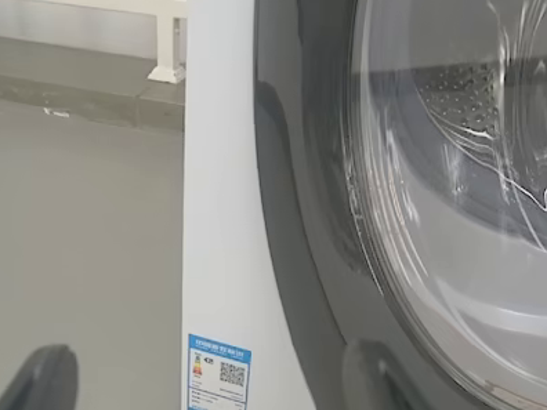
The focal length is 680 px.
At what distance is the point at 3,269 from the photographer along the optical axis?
0.869 m

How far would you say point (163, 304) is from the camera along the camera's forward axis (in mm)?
854

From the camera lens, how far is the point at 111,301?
84.8cm

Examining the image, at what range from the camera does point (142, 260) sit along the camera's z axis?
3.076 feet

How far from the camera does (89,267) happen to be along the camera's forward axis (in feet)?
2.961
